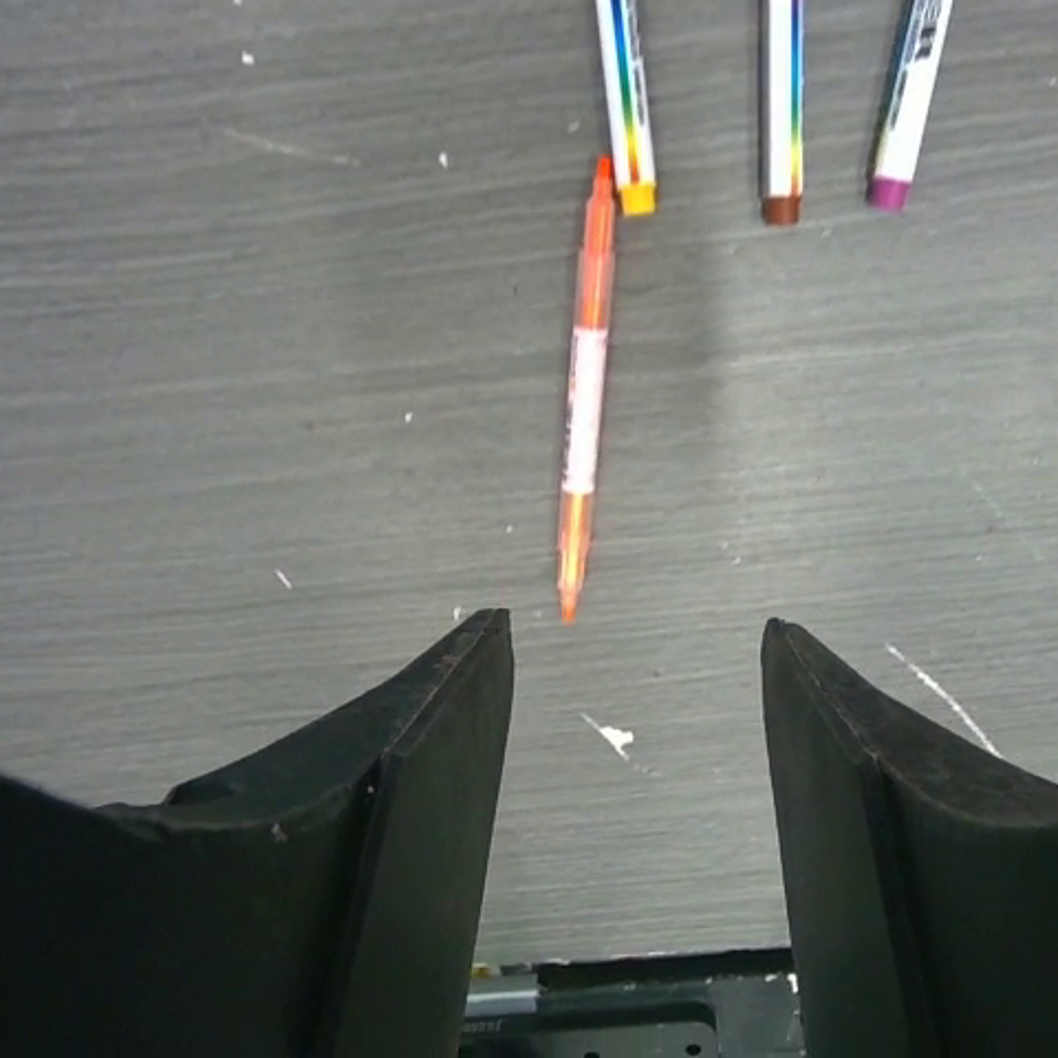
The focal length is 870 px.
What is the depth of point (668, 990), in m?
0.336
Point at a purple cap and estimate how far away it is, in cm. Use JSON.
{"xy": [889, 192], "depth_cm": 23.0}
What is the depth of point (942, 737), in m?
0.093
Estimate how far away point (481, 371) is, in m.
0.254
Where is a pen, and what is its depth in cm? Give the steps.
Location: (594, 265)
Edges: (566, 622), (605, 157)
Apparent size = sqrt((605 - 566)^2 + (622 - 157)^2) = 467 px
Real size ≈ 13.8 cm
Depth = focal length * real size / apparent size = 870 * 13.8 / 467 = 25.7 cm
